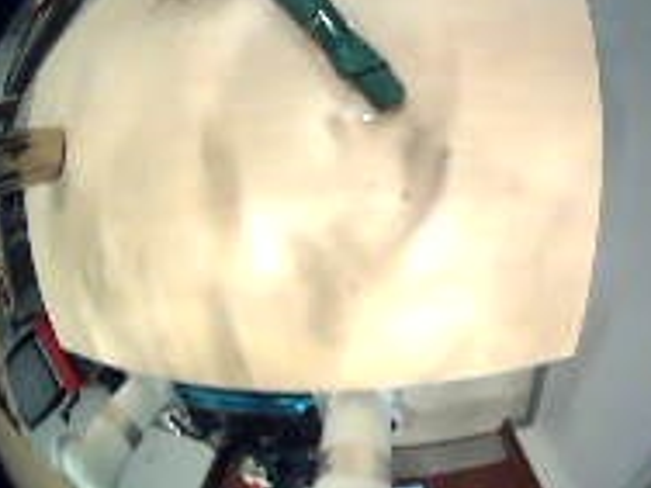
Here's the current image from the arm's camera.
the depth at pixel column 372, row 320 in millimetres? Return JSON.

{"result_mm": 303}

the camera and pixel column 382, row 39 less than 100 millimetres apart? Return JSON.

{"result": false}

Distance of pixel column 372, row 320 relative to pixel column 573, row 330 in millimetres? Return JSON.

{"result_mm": 299}

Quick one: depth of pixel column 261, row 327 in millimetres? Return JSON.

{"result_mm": 340}

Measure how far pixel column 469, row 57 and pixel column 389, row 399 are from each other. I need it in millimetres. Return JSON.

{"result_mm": 480}

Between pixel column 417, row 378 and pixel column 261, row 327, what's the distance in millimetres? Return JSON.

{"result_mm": 218}

